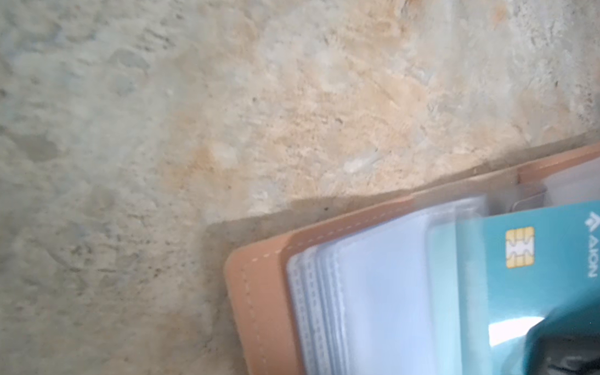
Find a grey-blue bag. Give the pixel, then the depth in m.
Not in the image

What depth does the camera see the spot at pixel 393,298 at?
0.099 metres

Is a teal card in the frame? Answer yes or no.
Yes

